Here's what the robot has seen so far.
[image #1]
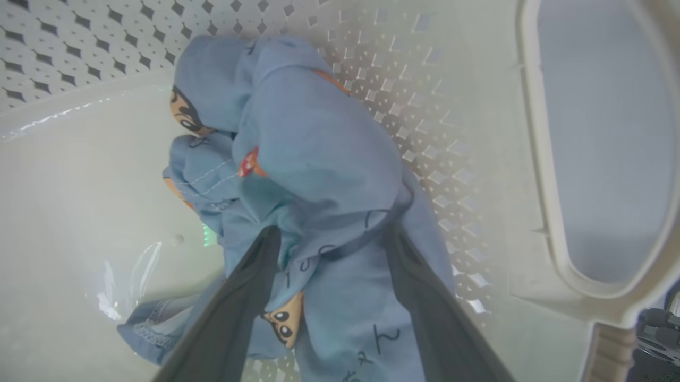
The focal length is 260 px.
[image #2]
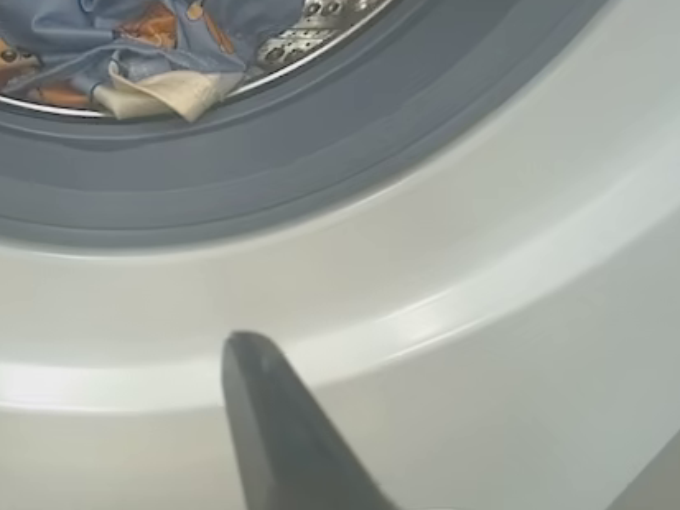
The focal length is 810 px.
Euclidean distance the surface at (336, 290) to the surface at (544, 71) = 112 mm
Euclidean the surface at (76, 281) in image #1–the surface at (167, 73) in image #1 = 164 mm
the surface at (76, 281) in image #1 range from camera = 178 mm
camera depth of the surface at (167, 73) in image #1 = 175 mm
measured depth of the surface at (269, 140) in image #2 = 307 mm
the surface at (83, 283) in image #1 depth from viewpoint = 179 mm
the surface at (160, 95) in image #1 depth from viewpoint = 187 mm
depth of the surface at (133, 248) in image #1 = 191 mm
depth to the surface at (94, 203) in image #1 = 181 mm
